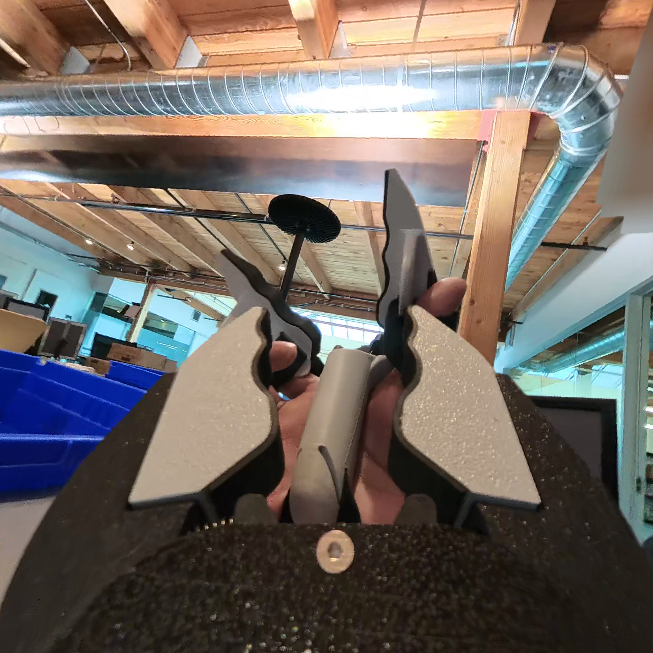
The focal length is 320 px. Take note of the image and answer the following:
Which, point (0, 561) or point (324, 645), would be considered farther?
point (0, 561)

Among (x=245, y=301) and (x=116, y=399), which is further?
(x=116, y=399)

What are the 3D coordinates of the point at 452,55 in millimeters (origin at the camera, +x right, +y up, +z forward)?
(637, 1349, 1597)

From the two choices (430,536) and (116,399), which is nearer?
(430,536)

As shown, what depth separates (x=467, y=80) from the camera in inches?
62.27

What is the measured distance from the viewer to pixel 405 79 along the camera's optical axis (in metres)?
1.677

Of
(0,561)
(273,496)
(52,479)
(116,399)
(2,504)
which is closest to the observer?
(273,496)

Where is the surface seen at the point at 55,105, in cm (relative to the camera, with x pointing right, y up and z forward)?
(-208.2, 169.7, 260.2)

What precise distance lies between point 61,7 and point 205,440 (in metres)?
4.239

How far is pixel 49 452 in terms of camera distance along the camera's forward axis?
0.967 feet

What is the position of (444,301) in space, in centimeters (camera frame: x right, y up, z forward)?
(5.9, 1.2, 15.5)

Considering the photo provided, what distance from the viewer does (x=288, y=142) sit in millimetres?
2576

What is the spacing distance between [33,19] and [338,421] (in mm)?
4325

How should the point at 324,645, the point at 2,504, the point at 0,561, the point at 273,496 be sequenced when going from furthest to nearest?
the point at 2,504 → the point at 0,561 → the point at 273,496 → the point at 324,645

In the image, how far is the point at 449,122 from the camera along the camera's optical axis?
2061mm

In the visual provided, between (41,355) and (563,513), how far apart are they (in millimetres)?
3352

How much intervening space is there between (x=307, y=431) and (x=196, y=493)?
2.62 inches

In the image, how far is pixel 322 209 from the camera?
1627 millimetres

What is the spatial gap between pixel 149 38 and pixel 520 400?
328.9cm

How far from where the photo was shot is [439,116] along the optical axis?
2051 millimetres

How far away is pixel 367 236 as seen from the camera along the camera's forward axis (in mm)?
4240

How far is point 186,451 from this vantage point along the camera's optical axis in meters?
0.069

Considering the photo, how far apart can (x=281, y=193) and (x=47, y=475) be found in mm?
2587
